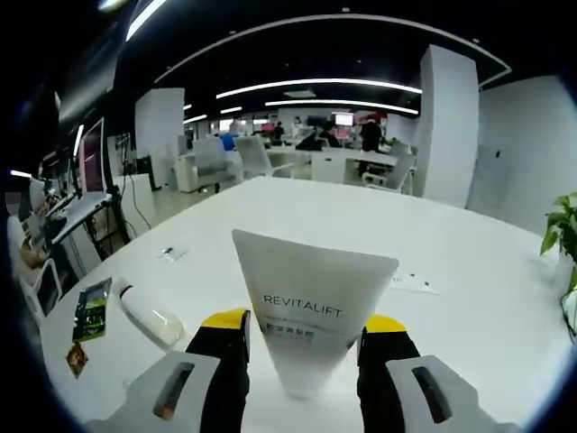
[INFO] the point at <265, 154> camera depth: 1.59 m.
[INFO] 3D dist the point at <361, 101> to the point at <363, 102>: 0.05 m.
[INFO] the point at <361, 101> distance from lens: 4.02 m.
[INFO] the point at <320, 315>/the point at <307, 124> farther from lens: The point at <307, 124>.
[INFO] range delta the point at <363, 102> minus the point at <215, 184>: 1.79 m.
